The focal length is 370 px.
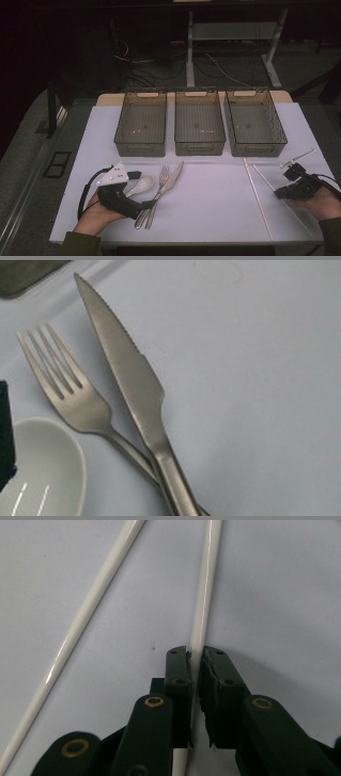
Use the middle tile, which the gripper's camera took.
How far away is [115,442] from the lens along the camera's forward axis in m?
0.18

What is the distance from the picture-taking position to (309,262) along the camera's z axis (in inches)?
12.54

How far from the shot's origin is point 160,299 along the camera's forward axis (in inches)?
10.02

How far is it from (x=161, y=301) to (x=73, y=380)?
0.09 m

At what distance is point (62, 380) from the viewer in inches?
7.66

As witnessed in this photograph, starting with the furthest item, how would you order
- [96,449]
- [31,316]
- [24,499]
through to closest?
[31,316] → [96,449] → [24,499]

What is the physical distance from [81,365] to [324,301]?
195mm

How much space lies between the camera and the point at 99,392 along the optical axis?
19.8 centimetres

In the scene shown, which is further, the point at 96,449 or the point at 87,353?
the point at 87,353

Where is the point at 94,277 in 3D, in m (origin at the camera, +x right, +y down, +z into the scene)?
(-0.055, -0.080, 0.259)

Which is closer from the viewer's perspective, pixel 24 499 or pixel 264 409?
pixel 24 499

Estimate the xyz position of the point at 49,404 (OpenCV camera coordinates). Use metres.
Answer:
(-0.063, 0.008, 0.188)

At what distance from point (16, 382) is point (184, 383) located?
0.303ft

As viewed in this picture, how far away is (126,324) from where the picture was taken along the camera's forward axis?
23.3 cm

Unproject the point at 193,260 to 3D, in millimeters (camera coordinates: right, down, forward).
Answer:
(19, -103, 293)

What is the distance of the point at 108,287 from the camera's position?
254mm

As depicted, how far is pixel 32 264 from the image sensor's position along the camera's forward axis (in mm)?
230

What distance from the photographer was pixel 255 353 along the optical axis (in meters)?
0.23

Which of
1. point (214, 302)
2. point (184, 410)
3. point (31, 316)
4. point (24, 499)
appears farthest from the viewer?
point (214, 302)

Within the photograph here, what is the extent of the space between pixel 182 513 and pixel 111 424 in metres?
0.06

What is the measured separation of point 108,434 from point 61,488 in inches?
1.34

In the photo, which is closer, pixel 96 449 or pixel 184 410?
pixel 96 449

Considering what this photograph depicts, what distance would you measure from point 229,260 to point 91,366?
0.16 metres
